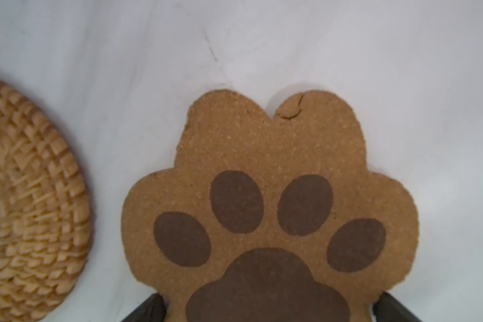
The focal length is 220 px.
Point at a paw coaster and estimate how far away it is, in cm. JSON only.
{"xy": [267, 234], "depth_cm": 8.2}
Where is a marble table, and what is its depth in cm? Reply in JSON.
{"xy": [468, 100], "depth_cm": 8.5}
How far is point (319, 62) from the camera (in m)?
0.082
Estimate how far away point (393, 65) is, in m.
0.083
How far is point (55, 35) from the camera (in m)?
0.082
